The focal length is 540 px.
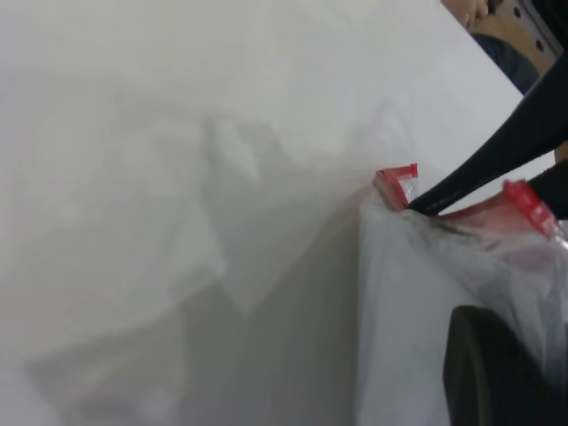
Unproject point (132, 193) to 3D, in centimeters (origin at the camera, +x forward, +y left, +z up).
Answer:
(22.5, 6.5, 1.1)

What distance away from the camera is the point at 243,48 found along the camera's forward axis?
1.024 ft

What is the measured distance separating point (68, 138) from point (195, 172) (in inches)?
2.23

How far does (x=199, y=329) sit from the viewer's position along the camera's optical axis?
220mm

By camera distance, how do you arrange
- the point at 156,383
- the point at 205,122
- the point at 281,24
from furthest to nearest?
the point at 281,24 > the point at 205,122 > the point at 156,383

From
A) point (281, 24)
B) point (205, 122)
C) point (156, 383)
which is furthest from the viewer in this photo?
point (281, 24)

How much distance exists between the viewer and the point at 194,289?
226 millimetres

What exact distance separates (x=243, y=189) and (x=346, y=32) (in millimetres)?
192

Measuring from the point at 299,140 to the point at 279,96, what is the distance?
0.096 feet

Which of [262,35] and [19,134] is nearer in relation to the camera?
[19,134]

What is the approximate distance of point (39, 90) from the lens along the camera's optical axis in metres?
0.22

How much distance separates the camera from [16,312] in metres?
0.18

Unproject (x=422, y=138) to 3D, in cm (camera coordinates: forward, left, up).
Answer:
(40.9, -10.0, 6.1)

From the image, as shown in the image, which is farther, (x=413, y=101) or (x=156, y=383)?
(x=413, y=101)

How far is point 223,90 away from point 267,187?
0.06 meters

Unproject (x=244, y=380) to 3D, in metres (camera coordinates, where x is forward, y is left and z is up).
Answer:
(0.224, 0.019, -0.066)

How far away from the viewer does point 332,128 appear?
1.109 ft

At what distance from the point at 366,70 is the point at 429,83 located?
88mm

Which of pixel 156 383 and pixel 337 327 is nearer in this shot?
pixel 156 383

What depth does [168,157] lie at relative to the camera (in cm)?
24.5

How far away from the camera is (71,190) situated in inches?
8.21

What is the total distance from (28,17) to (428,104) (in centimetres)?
30.5

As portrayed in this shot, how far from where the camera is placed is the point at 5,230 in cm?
18.7
